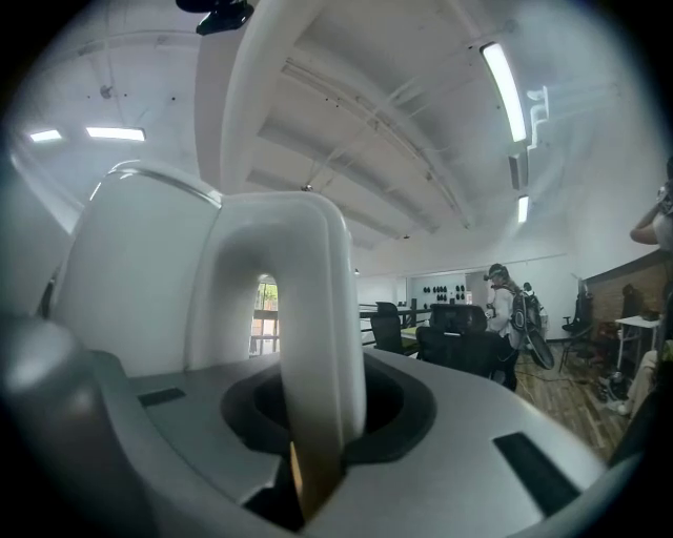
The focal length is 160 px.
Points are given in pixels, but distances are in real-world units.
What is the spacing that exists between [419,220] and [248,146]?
4555 mm

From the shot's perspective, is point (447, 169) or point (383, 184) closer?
point (447, 169)

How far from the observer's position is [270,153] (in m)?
2.553

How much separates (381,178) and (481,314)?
3.176 metres

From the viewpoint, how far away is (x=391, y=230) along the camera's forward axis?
5.513 meters

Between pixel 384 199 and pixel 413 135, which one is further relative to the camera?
pixel 384 199

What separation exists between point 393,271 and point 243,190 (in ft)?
18.173

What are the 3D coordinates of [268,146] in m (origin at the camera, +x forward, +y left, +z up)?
(2.363, 1.242, 2.170)

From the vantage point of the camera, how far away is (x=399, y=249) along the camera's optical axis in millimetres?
5732

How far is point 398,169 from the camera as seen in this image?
270.7 centimetres

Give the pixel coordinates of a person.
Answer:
(505, 306)

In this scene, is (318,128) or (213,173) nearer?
(213,173)

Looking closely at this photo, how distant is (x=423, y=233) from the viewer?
511.4 cm

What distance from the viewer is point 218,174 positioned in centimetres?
116.0

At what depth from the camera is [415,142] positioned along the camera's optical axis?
6.401 ft

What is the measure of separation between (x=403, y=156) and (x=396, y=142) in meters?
0.283

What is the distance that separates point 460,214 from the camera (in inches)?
134.68

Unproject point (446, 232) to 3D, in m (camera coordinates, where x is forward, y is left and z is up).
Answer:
(4.543, -3.591, 1.069)
